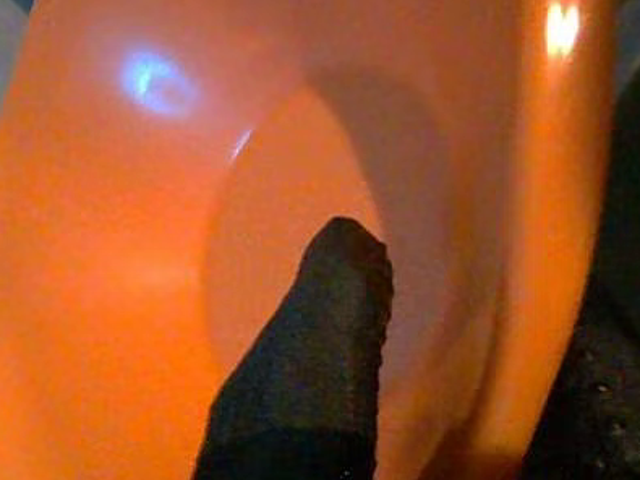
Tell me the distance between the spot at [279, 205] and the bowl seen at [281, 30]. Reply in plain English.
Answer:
Best guess: 5.1cm.
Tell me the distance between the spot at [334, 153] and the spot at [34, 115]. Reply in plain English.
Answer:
Best guess: 10.1cm.
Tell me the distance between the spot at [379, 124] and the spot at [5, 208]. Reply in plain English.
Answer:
Best guess: 12.3cm.
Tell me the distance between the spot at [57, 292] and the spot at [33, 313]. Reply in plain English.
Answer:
Best guess: 0.9cm.
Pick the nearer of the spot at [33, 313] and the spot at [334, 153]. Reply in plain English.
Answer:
The spot at [334, 153] is nearer the lens.
